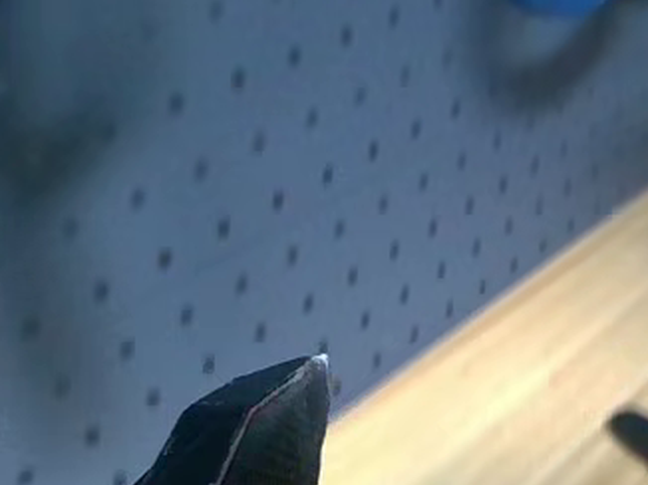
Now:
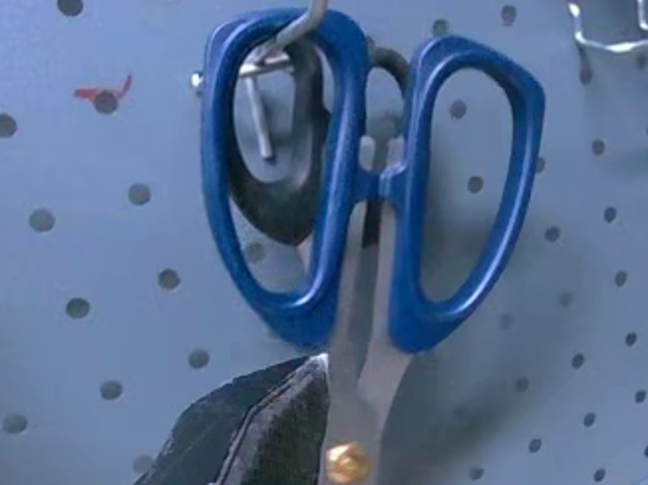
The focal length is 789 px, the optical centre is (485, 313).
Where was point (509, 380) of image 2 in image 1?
[93, 123]
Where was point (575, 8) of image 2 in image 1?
out of view
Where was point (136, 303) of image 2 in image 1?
out of view
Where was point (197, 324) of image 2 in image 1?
out of view
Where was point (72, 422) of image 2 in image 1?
out of view
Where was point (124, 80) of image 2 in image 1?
out of view
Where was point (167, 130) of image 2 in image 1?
out of view
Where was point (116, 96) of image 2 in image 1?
out of view
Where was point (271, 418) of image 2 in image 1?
on the gripper
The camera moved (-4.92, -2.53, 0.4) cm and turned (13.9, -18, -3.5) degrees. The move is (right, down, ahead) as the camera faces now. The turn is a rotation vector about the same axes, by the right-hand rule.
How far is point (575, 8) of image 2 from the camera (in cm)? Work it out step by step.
In image 1: out of view, so can't triangulate
Depth by eye ≈ 26.3 cm
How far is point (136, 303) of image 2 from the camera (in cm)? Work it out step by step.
In image 1: out of view, so can't triangulate
Depth by eye ≈ 22.2 cm
